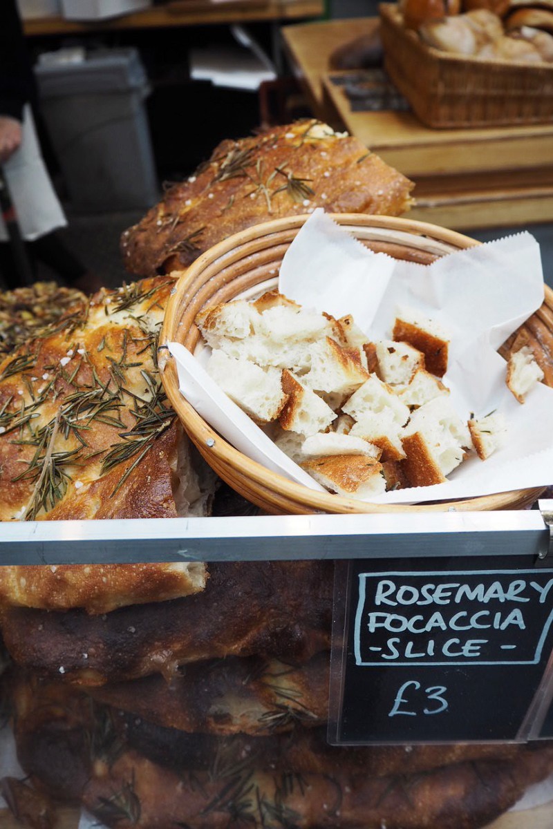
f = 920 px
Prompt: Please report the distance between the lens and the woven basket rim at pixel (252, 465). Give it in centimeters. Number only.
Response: 49.4

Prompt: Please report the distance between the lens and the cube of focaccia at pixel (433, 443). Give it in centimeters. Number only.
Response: 55.9

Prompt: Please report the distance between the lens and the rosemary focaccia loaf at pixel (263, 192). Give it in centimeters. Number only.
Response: 72.8

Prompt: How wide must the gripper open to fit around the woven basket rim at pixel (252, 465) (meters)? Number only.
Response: 0.218

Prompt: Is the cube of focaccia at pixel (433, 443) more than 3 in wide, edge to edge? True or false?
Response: False

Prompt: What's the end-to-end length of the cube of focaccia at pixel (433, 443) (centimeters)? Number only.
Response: 5.6

